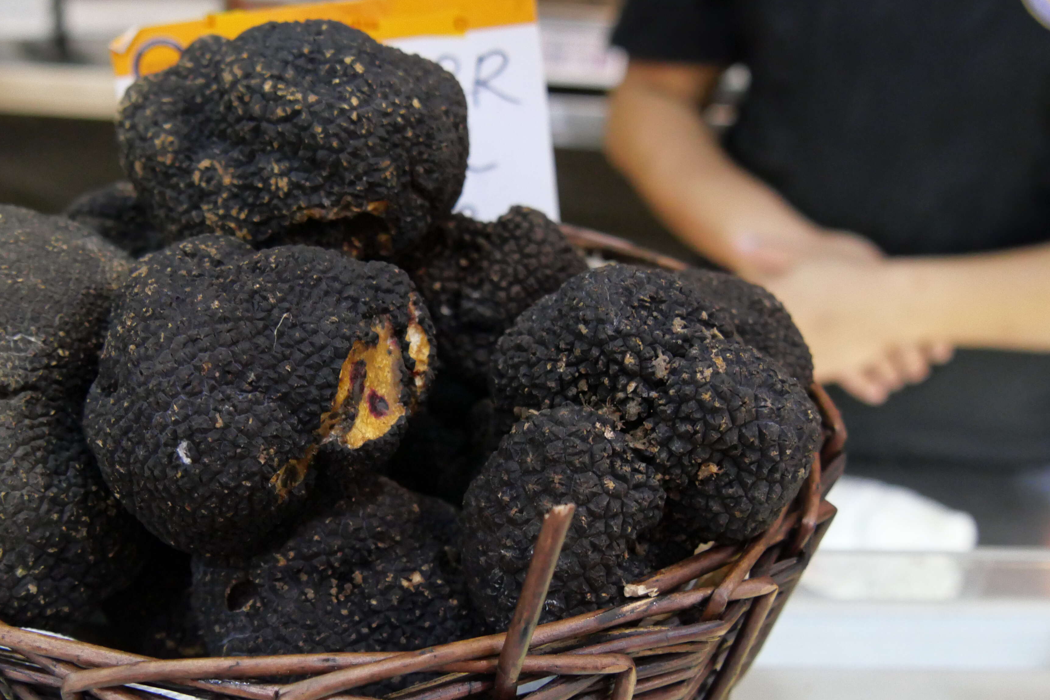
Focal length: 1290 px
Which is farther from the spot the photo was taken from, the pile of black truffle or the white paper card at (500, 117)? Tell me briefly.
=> The white paper card is the farther one.
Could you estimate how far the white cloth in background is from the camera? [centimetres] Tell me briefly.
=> Close to 47.9 centimetres.
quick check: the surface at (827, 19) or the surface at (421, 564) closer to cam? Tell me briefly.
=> It looks like the surface at (421, 564) is nearer.
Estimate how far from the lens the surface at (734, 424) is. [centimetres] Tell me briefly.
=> Roughly 26.8 centimetres from the viewpoint.
